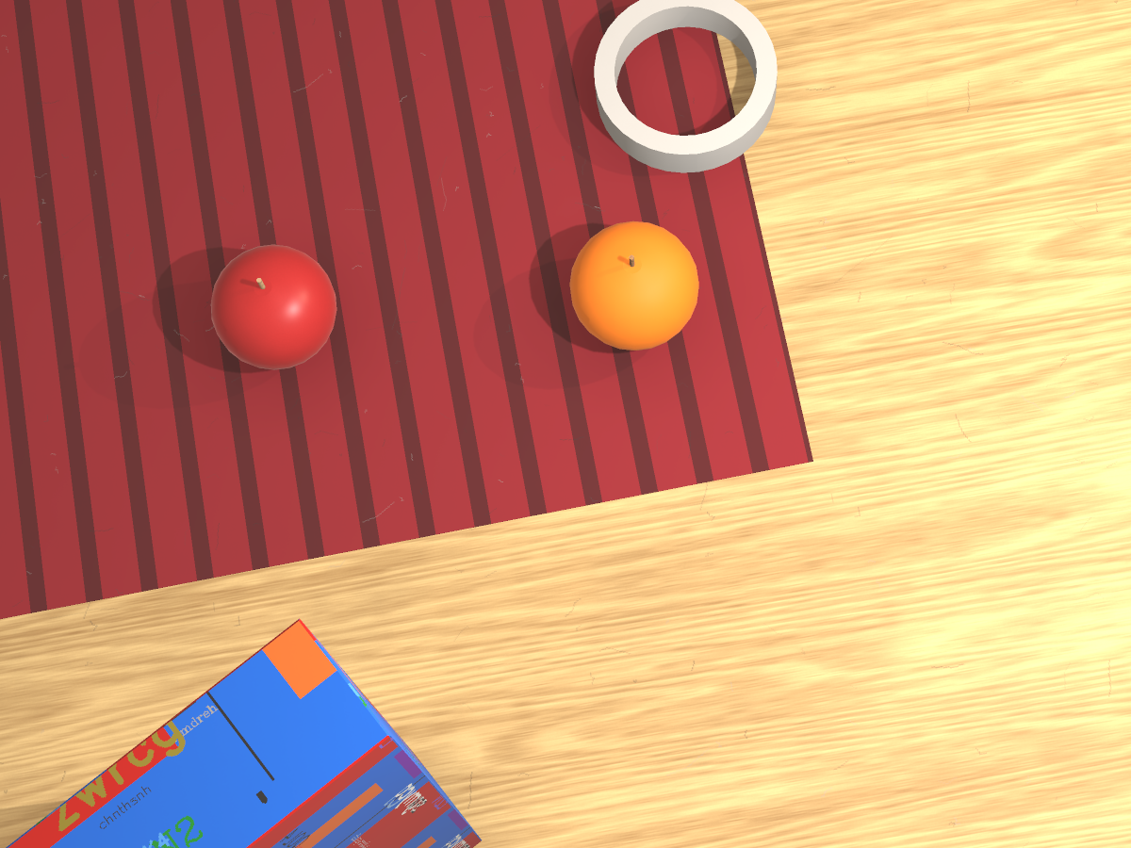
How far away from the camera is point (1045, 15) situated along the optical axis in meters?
1.208

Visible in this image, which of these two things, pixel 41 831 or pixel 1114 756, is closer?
pixel 41 831

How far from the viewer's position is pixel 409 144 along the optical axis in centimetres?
120.9

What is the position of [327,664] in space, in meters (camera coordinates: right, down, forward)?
(-0.085, 0.086, 0.792)

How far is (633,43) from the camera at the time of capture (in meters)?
1.211

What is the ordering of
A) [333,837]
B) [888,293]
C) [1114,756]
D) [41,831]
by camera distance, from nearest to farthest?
[41,831]
[333,837]
[1114,756]
[888,293]

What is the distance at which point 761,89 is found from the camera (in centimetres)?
117.9

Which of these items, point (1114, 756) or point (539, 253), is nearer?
point (1114, 756)

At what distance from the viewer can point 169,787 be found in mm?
783

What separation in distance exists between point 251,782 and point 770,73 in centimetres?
55.3

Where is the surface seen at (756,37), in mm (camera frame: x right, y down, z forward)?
(102, -207, 1188)

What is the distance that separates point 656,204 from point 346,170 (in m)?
0.170

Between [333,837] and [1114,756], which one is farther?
[1114,756]

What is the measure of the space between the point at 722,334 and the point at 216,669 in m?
0.314

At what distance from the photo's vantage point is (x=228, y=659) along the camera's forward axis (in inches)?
44.54

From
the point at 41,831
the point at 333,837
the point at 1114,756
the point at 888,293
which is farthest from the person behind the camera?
the point at 888,293

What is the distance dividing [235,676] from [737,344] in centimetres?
44.5

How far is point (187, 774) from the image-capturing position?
78.4 centimetres

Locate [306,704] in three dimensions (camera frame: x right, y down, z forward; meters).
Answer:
(-0.092, 0.100, 0.789)

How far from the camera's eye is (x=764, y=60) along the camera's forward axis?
3.883 feet

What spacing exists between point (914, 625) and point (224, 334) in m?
0.380

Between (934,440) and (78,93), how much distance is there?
0.506 metres

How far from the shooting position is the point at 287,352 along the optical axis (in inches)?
44.68
